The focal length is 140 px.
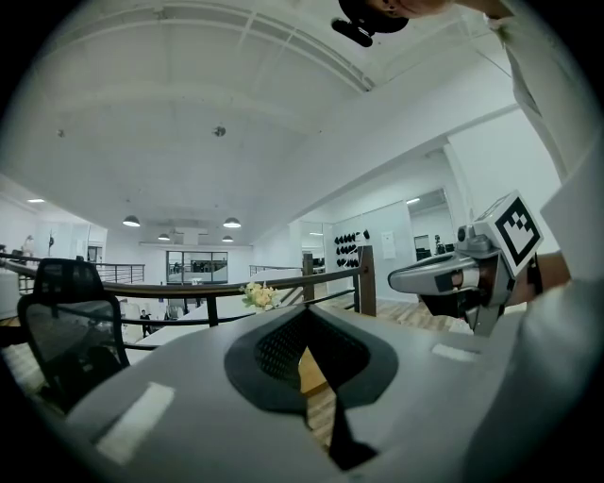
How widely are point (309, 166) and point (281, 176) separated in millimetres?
1167

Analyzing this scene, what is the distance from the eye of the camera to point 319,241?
15.175 feet

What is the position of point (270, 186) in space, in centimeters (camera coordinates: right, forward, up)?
(-97.8, 391.9, 153.0)

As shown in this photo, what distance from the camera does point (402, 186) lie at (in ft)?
9.525

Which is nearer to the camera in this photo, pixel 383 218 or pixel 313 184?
pixel 313 184

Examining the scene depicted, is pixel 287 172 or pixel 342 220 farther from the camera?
pixel 342 220

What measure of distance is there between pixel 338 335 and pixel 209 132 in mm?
3241

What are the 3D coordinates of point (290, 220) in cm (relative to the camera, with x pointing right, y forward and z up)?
(-33.4, 336.1, 44.9)

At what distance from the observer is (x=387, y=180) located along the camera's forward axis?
308.7 centimetres

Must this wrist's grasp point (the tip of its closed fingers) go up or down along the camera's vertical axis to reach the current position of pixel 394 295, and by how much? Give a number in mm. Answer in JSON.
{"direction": "down", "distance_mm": 1343}

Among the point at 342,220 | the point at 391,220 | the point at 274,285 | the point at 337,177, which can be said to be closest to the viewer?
the point at 274,285

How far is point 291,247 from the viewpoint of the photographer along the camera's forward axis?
3722 mm

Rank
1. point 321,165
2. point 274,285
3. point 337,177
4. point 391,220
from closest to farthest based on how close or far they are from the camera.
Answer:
point 274,285 < point 337,177 < point 321,165 < point 391,220

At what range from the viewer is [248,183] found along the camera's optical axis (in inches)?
141.66

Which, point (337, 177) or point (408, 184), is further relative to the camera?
point (408, 184)

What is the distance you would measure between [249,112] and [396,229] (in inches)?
152.23

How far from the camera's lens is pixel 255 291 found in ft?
2.075

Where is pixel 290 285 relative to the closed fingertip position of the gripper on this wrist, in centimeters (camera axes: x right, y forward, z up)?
(-11.6, 95.5, -30.6)

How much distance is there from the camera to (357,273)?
1.535 metres

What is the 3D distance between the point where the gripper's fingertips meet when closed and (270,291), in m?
0.608

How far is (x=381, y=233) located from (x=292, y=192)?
2466 millimetres

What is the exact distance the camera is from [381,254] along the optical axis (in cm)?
338.6

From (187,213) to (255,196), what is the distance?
2852 mm

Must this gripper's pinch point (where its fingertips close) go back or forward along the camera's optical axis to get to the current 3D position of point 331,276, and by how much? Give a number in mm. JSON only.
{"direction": "forward", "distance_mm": 1191}

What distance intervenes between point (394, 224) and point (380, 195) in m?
0.853

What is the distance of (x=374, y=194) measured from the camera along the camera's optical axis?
3.543m

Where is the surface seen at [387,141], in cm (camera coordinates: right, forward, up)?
(95.9, 131.1, 113.3)
